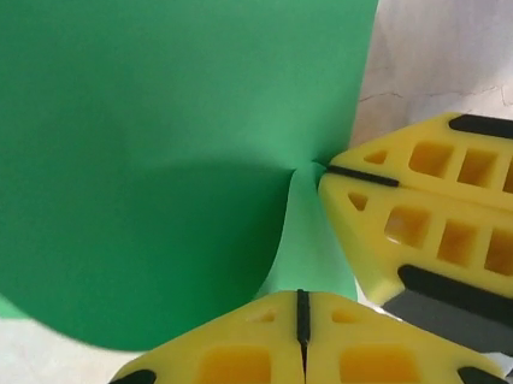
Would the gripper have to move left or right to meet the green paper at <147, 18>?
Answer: Left
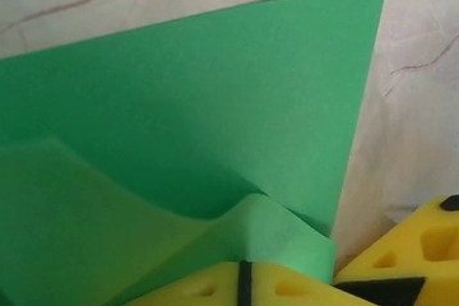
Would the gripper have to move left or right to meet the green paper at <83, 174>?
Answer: Left
